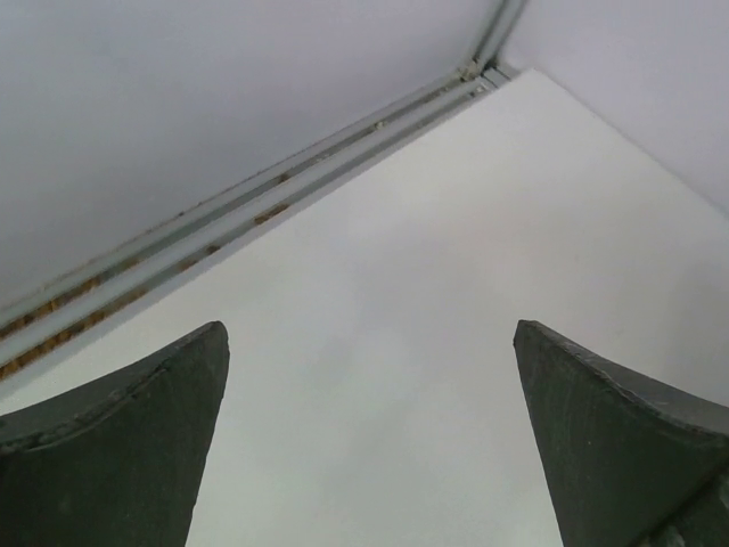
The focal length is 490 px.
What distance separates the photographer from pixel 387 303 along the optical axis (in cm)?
34.0

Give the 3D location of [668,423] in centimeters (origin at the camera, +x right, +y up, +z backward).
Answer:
(4.6, -2.3, -7.2)

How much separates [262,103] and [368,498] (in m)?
0.275

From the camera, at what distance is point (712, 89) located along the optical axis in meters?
0.469

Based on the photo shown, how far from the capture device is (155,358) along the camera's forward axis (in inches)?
4.47

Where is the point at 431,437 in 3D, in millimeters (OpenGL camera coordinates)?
(41, -100, -297)

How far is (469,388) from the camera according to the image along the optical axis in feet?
1.055

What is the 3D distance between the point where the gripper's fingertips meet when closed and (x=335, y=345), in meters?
0.168

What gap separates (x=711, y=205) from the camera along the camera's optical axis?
1.697 ft

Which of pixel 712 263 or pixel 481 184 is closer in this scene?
pixel 481 184

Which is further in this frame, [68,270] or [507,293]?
[507,293]

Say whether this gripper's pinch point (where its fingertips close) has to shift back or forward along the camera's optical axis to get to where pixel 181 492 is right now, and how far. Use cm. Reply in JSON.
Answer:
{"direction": "back", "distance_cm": 3.4}

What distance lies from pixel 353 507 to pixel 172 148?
0.816ft

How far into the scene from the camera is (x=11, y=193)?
0.851 feet

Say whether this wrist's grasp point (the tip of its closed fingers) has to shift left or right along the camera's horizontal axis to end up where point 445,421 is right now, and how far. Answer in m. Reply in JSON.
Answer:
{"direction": "right", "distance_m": 0.049}

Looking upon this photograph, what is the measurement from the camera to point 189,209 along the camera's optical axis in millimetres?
380

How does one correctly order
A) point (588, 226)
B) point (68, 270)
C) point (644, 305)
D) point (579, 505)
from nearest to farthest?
point (579, 505) < point (68, 270) < point (644, 305) < point (588, 226)

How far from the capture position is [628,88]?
0.519 meters

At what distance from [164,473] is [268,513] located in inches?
6.62

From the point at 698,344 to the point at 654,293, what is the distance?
2.10 inches

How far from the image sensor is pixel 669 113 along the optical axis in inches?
19.90

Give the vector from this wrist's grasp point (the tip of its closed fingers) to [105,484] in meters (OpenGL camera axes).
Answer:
(-0.046, -0.017, 0.066)

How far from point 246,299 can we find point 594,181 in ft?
1.188

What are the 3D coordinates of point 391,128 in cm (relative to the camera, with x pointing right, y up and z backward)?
(2.6, 14.3, -48.1)

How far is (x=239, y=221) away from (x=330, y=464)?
0.189m

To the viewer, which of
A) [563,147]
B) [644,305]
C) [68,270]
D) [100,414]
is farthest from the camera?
[563,147]

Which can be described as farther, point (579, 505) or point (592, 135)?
point (592, 135)
